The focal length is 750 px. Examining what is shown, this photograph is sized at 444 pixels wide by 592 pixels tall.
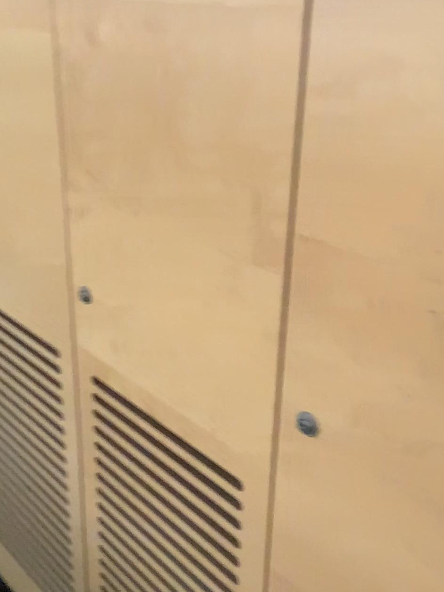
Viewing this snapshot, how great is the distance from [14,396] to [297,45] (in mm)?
1190

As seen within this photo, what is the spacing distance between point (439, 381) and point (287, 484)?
311 millimetres

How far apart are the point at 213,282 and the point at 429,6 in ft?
1.50

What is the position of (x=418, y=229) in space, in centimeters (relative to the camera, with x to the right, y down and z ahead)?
(20, -7, 76)

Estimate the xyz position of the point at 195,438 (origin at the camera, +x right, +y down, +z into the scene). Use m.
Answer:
(-0.04, 0.22, 1.14)

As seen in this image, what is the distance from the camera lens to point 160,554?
1384 mm

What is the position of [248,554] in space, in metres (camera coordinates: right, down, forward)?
(0.04, 0.40, 1.17)

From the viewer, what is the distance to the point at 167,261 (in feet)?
3.62

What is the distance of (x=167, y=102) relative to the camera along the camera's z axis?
1.01 metres

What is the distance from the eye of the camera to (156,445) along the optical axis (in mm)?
1297

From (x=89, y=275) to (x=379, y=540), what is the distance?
658mm

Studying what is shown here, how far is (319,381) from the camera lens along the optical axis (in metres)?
0.92

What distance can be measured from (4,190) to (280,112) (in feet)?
2.64

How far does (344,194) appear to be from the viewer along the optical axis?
825 millimetres

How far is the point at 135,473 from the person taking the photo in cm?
138

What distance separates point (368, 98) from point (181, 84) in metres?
0.30

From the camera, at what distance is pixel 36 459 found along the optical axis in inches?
68.6

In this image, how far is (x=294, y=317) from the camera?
36.6 inches
